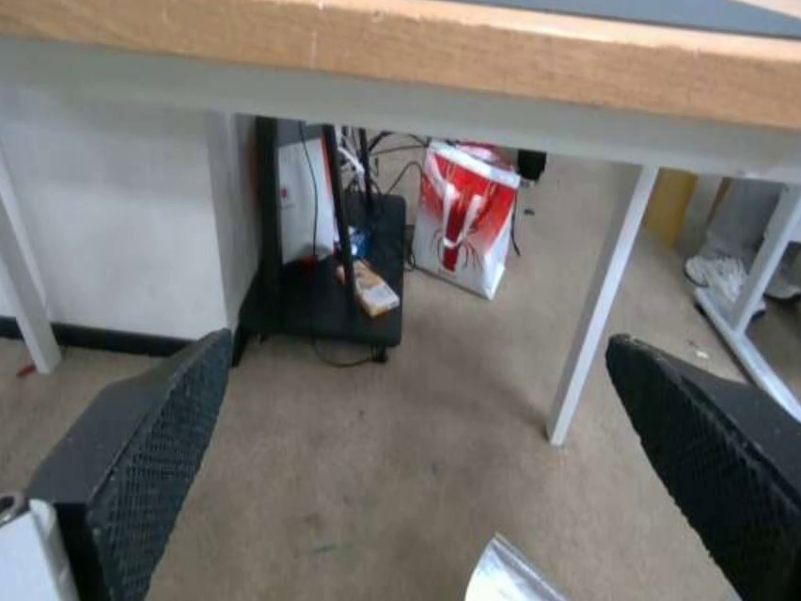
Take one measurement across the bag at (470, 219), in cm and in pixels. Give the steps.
Real size ≈ 28.0 cm
Edges: (418, 210), (511, 227)
Size in the image = √((511 − 418)² + (227 − 210)²) = 95 px
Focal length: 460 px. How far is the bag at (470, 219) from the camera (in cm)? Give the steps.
Depth = focal length × real size / size in the image = 460 × 28.0 / 95 = 135.6 cm
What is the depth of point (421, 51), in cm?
18.1
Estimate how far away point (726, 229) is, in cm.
149.2
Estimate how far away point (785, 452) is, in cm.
7.6
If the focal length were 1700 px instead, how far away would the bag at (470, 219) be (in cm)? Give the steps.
Depth = focal length × real size / size in the image = 1700 × 28.0 / 95 = 501.1 cm
